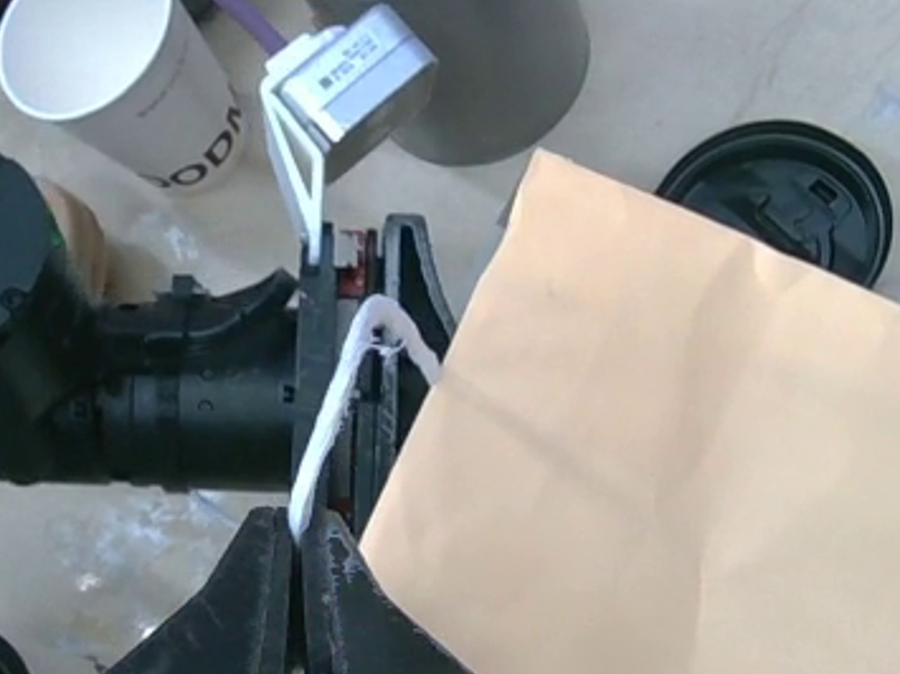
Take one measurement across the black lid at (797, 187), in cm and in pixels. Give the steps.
Physical size: about 7.9 cm
Edge pixels: (704, 145), (890, 230)
Apparent size = sqrt((890 - 704)^2 + (230 - 145)^2) = 205 px
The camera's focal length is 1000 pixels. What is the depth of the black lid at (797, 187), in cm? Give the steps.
Depth = focal length * physical size / apparent size = 1000 * 7.9 / 205 = 38.5 cm
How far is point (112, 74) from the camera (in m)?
0.453
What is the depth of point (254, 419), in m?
0.277
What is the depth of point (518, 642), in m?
0.219
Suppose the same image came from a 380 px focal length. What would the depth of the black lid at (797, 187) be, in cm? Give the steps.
Depth = focal length * physical size / apparent size = 380 * 7.9 / 205 = 14.6 cm
